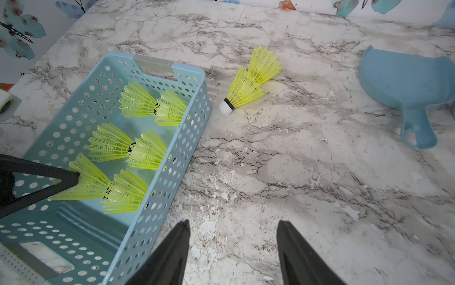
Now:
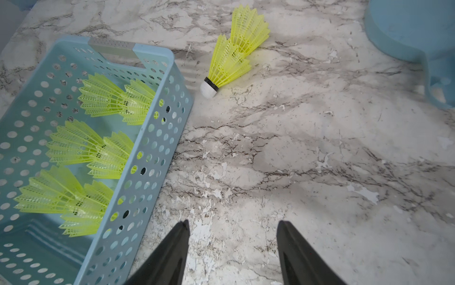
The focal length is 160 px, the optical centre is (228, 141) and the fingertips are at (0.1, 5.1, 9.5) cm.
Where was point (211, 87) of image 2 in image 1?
[228, 106]
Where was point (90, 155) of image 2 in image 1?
[122, 151]
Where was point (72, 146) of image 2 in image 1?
[108, 142]
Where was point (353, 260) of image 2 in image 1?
[334, 266]
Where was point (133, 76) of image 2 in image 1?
[163, 86]
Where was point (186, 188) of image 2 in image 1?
[198, 188]
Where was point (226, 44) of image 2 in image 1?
[246, 75]
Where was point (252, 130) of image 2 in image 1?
[259, 146]
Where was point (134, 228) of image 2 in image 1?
[156, 219]
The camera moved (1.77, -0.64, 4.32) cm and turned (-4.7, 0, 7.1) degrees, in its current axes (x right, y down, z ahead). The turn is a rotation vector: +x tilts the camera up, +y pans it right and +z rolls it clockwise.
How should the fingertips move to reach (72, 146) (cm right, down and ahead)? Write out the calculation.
In image 1: (108, 142)
Lens distortion: small
Without the rotation = (108, 142) rotated by (4.7, 0, -7.1) degrees = (108, 144)
Parallax in x = 108 - 72 = 36 px
Pixels from centre = 108 - 228 = -120 px
Depth = (focal length * move right - pixels from centre * move ahead) / parallax = (160 * 1.77 - (-120) * 4.32) / 36 = (283.2 - (-518.4)) / 36 = 801.6 / 36 = 22.3 cm
Right of the camera: about -21.9 cm
Down from the camera: about 0.7 cm
From the fingertips = (right, down, depth) - fingertips = (-21.9, 0.7, 22.3) - (0.1, 5.1, 9.5) = (-22.0, -4.4, 12.8) cm
Would closing now pinch that exact spot? no
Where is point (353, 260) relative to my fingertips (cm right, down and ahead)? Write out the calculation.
In image 1: (334, 266)
Lens distortion: small, but non-square pixels can throw off triangulation
Depth by eye: about 17.1 cm
Right of the camera: about 13.4 cm
Down from the camera: about 12.0 cm
From the fingertips = (right, down, depth) - fingertips = (13.4, 12.0, 17.1) - (0.1, 5.1, 9.5) = (13.3, 6.9, 7.6) cm
Would closing now pinch that exact spot? no
